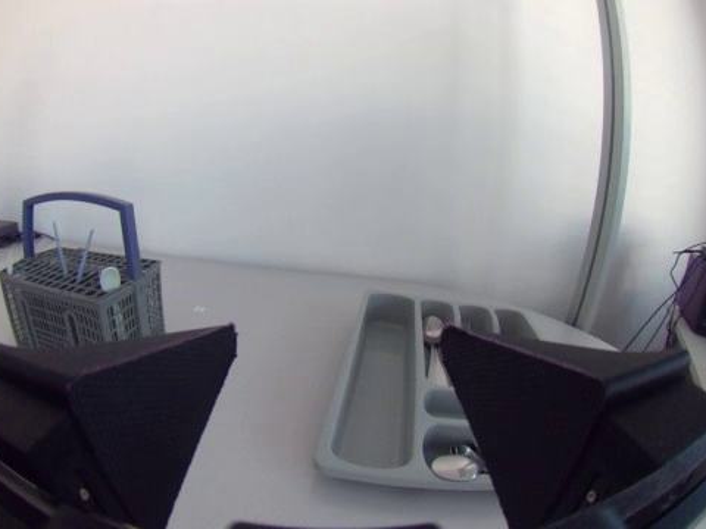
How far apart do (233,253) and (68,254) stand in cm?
45.4

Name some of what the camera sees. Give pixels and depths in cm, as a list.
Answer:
- basket [84, 300]: 27.1 cm
- tray [386, 397]: 38.2 cm

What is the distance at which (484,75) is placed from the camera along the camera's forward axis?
2.246ft

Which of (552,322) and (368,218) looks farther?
(368,218)

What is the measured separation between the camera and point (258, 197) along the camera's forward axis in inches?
30.05

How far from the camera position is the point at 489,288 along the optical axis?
84.6 centimetres

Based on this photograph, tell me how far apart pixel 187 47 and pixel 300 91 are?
33.9 centimetres

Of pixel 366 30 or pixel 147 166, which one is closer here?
pixel 366 30

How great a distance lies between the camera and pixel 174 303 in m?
0.54

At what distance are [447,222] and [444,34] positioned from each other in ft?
1.56

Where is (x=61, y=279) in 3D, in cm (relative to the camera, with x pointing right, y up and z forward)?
(-34.9, -2.4, 28.8)

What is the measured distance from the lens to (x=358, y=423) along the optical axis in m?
0.33

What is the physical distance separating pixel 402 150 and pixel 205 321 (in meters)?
0.56

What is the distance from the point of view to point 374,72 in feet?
2.24

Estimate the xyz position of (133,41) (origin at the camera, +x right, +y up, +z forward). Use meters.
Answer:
(-0.605, 0.609, 0.618)

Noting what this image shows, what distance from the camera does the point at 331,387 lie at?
0.39 metres

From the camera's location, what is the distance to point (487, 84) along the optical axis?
691mm
